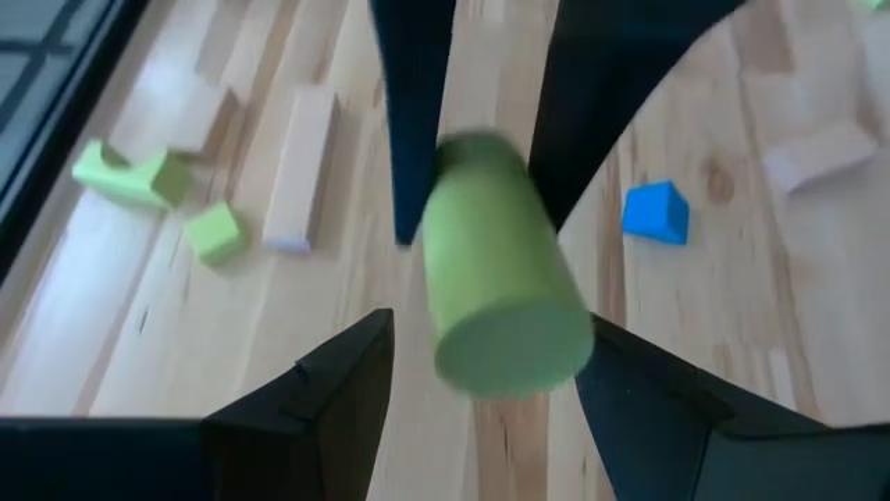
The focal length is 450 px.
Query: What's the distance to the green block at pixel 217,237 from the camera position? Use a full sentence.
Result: The distance from the camera to the green block at pixel 217,237 is 11.4 in.
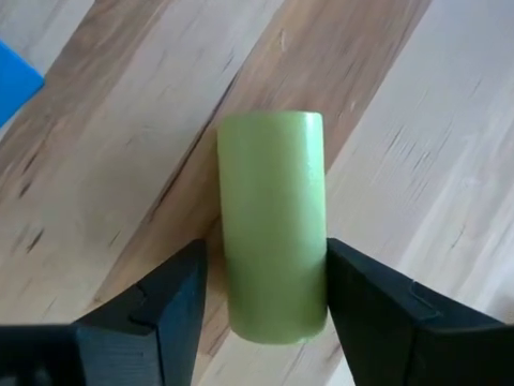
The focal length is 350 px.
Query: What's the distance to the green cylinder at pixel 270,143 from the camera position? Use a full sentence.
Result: The distance from the camera to the green cylinder at pixel 270,143 is 3.4 in.
